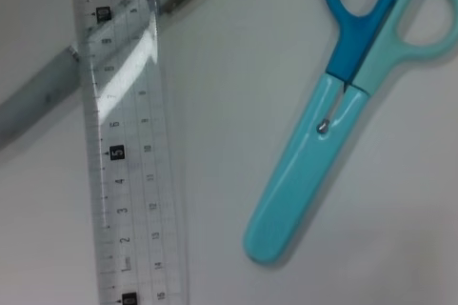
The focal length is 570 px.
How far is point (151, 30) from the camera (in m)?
0.211
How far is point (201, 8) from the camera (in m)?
0.217
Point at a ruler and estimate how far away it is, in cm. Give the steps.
Pixel: (134, 208)
Edges: (82, 91), (161, 84)
Apparent size = √((161 − 82)² + (91 − 84)²) = 79 px
Actual size ≈ 2.8 cm
Distance = focal length × actual size / apparent size = 570 × 2.8 / 79 = 20.2 cm
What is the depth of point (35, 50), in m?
0.215
